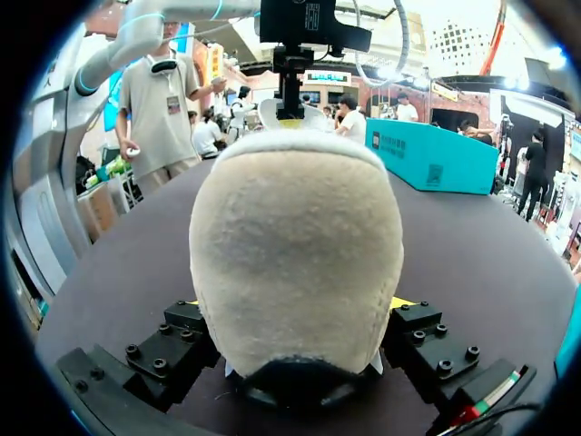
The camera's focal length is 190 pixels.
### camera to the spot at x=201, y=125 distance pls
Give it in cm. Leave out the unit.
206.5

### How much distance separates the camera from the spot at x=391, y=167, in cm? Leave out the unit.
45.0

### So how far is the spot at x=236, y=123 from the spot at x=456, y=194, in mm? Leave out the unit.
3186

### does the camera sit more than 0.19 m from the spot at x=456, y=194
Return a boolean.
true

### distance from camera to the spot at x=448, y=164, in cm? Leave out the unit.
31.1

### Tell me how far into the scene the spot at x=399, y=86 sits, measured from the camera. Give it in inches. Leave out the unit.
161.6

